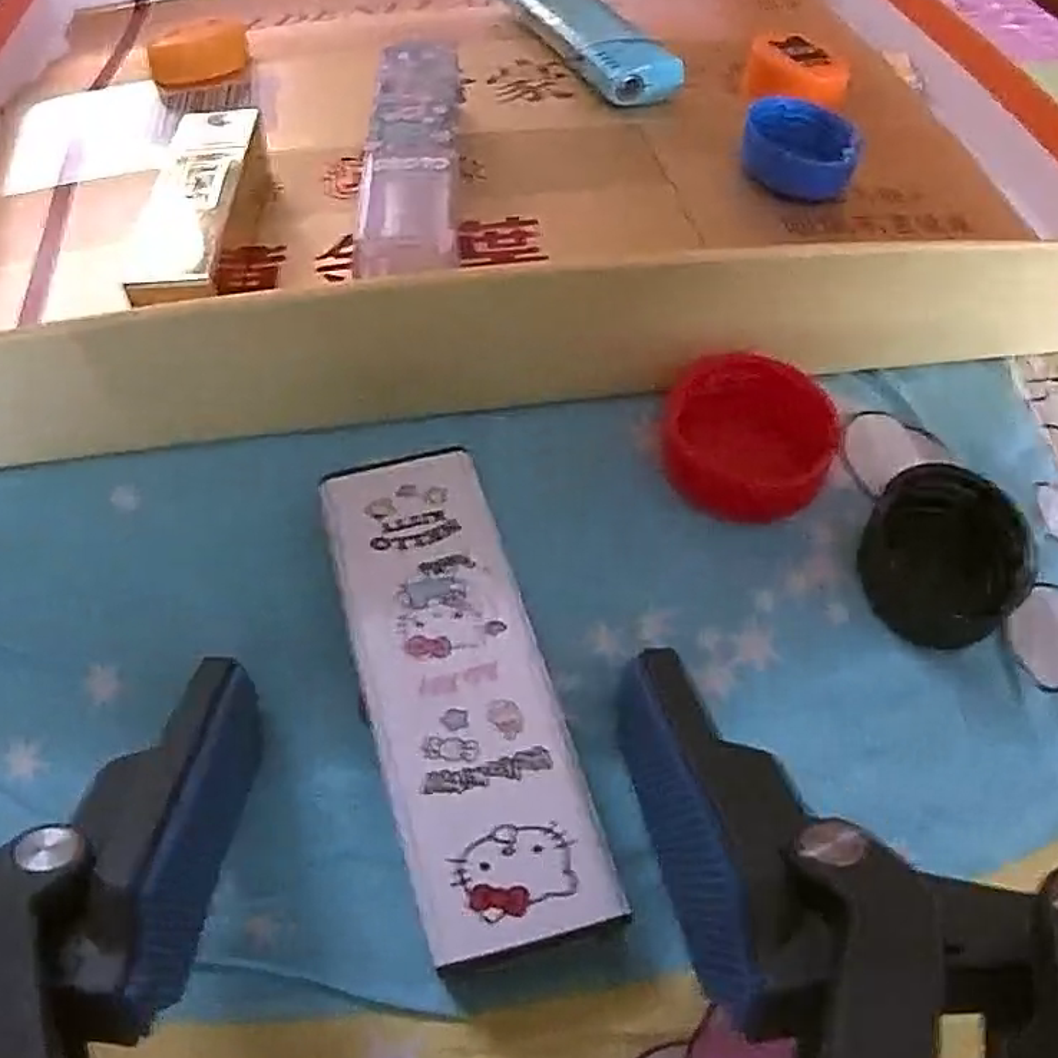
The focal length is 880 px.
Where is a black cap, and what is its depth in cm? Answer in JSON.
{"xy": [942, 554], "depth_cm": 12.3}
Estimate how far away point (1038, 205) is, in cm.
19.2
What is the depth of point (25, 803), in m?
0.112
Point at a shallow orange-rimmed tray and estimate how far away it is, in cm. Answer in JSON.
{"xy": [480, 367], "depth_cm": 14.8}
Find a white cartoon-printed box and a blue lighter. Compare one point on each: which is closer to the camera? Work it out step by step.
White cartoon-printed box: at (469, 714), depth ≈ 11.2 cm
Blue lighter: at (584, 30), depth ≈ 22.3 cm
Comparison: 11.2 < 22.3
Closer: white cartoon-printed box
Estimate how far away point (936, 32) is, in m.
0.222
